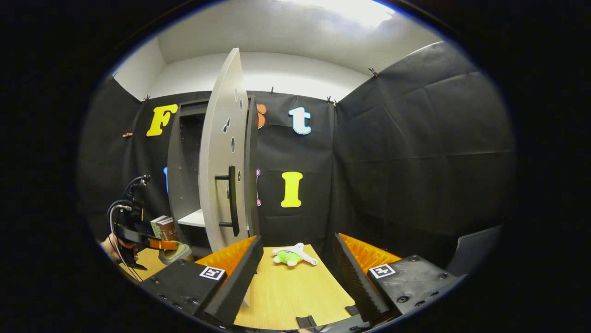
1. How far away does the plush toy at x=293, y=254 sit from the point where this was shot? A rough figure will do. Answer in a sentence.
The camera is separated from the plush toy at x=293, y=254 by 10 in.
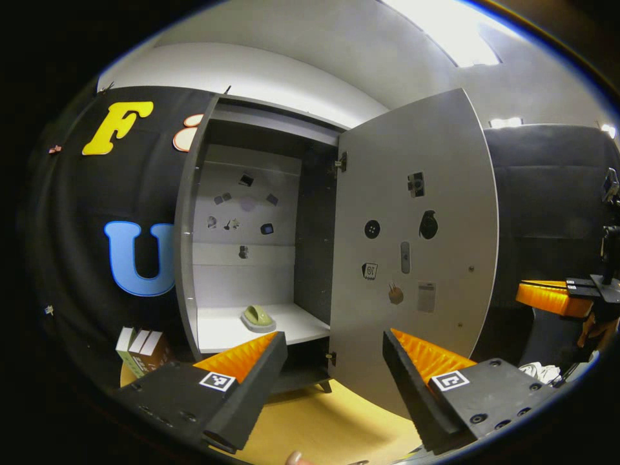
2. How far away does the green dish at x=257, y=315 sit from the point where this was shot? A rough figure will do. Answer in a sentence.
The camera is separated from the green dish at x=257, y=315 by 21 in.
